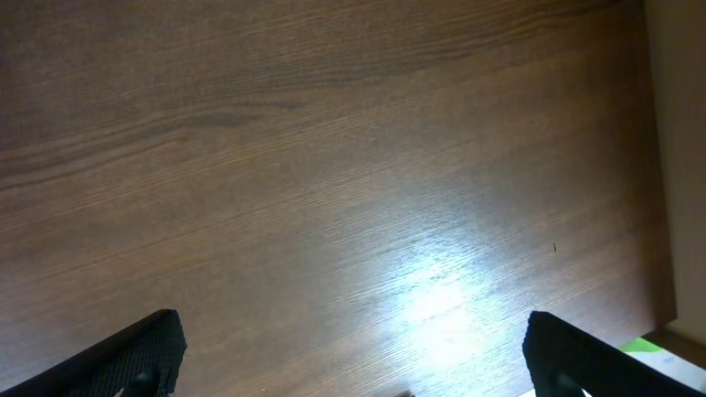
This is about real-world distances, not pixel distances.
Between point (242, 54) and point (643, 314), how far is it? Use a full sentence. The straight-line distance between point (643, 314) and point (242, 54) is 53.8 centimeters.
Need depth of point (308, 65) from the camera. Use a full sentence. Point (308, 65) sits 30.6 centimeters from the camera.
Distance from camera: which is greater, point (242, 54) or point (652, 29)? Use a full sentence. Ranking point (242, 54) and point (652, 29) by depth, the farther comes out as point (652, 29).
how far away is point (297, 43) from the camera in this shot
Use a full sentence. Point (297, 43) is at a depth of 30.1 centimeters.
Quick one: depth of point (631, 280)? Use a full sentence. The camera is separated from point (631, 280) by 42.3 centimeters.
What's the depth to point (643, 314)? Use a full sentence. As far as I can tell, point (643, 314) is 43.4 centimeters from the camera.
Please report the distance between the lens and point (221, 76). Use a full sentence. From where the picture was taken, point (221, 76) is about 29.2 centimeters away.
